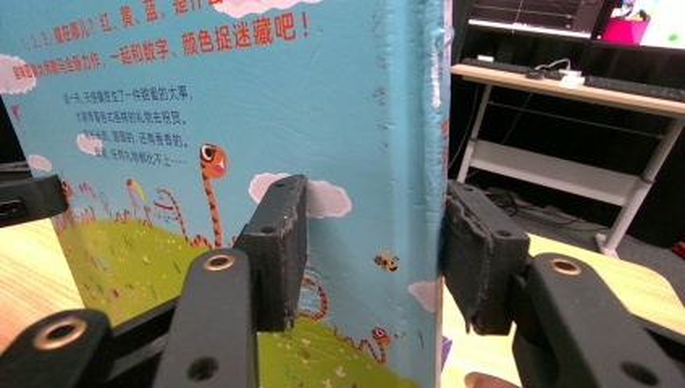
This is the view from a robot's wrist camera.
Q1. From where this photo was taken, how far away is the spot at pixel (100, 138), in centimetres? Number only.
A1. 17.1

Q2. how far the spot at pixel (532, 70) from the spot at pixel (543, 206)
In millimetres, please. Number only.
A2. 891

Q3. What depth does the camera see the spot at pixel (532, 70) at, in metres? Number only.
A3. 1.442

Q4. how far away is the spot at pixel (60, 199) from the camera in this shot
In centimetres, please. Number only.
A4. 21.0

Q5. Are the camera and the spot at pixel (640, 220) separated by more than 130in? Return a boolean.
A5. false

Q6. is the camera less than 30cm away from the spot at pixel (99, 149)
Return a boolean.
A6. true

